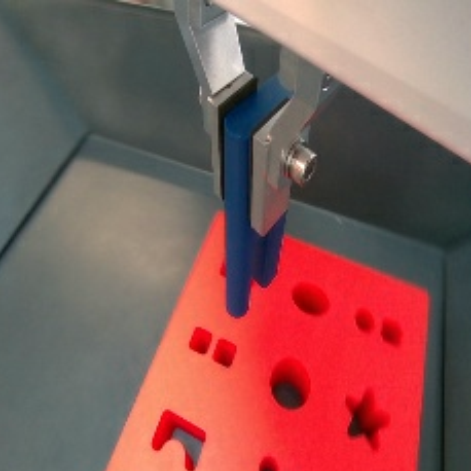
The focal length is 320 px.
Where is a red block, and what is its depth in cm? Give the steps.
Position in the image: (303, 408)
Opposite edges: (157, 352), (415, 453)
Span in the image = √((415 − 157)² + (453 − 352)²) = 277 px
Actual span ≈ 22.9 cm
Depth = focal length × actual span ÷ span in the image = 320 × 22.9 ÷ 277 = 26.5 cm
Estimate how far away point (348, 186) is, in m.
0.401
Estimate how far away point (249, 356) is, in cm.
29.5
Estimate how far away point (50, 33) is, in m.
0.424
